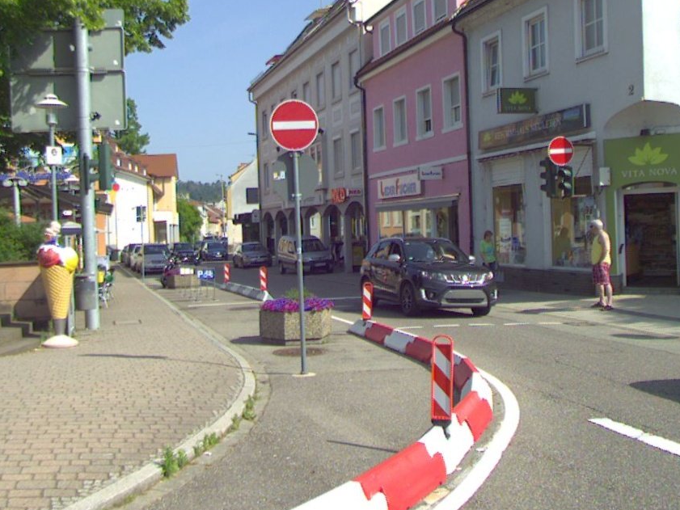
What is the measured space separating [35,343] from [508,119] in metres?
14.4

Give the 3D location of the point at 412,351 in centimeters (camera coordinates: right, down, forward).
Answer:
(97, 125, 1104)

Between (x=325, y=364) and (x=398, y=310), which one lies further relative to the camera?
(x=398, y=310)

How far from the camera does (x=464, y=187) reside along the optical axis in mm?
24813

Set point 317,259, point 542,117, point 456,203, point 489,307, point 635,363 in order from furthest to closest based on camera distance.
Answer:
point 317,259 > point 456,203 > point 542,117 > point 489,307 > point 635,363

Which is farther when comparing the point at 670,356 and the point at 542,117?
the point at 542,117

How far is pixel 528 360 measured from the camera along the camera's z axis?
10603mm

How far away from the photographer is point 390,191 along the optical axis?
30068 mm

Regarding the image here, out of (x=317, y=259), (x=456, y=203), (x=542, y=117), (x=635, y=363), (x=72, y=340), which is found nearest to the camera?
(x=635, y=363)

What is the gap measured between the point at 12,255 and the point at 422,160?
16.4 m

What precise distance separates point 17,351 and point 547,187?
57.5 ft

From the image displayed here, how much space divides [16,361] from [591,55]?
13862mm

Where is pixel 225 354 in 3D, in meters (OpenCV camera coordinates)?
(-1.62, 1.34, 11.19)

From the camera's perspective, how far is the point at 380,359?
10.8 m

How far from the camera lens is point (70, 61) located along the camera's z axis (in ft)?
49.1

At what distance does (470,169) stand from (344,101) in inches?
475

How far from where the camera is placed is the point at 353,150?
34243 mm

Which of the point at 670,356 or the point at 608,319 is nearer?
the point at 670,356

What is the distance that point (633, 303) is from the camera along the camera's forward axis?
1690 cm

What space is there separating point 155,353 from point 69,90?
6.39 meters

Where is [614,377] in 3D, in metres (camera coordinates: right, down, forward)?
(3.01, 1.31, 9.20)

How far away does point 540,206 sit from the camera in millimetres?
20893

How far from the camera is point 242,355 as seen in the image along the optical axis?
37.7 feet
